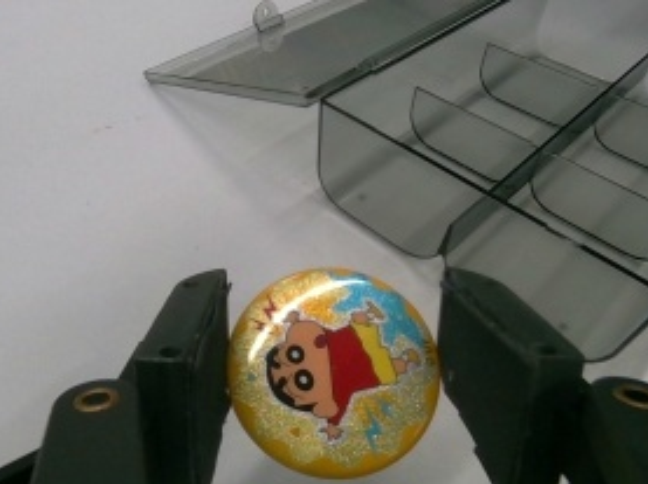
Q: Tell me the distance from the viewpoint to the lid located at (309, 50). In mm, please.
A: Roughly 290 mm.
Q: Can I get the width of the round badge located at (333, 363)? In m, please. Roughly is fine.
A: Roughly 0.04 m.
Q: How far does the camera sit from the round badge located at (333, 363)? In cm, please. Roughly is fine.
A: Roughly 9 cm.
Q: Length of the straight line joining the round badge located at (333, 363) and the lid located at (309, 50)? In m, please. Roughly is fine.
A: Roughly 0.25 m.
